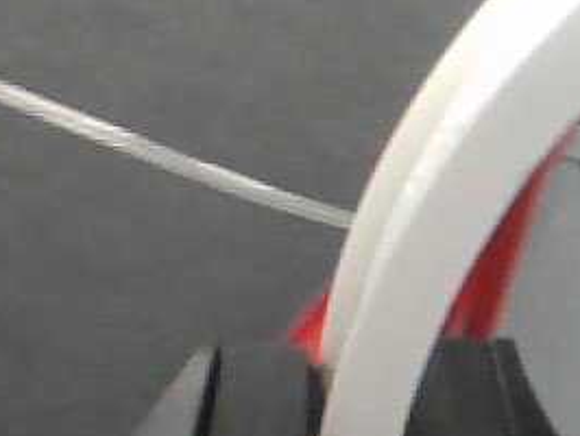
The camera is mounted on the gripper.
Who's farther from the camera here, pixel (125, 97) or the white curved PVC pipe at (576, 1)? Pixel (125, 97).
If I'm looking through this camera, how far away is pixel (44, 234)? No need to be exact. Write numbers in words. Seventy-two centimetres.
Distance from pixel (190, 105) to the white curved PVC pipe at (576, 1)? No need to be exact. Write numbers in words. Eighty-five centimetres.
Estimate the camera's range to pixel (336, 343). No need to be exact. Write numbers in words. Ten centimetres.
